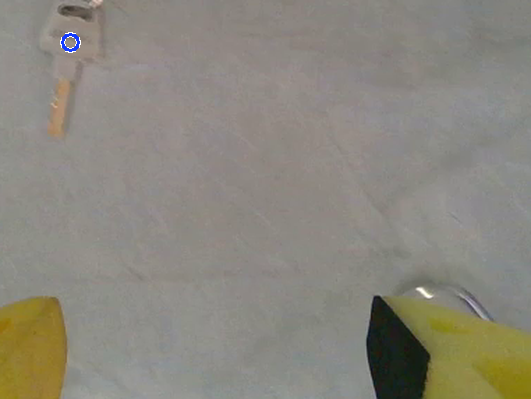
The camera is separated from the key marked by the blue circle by 8.3 inches.
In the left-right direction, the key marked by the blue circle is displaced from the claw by 2.2 inches to the left.
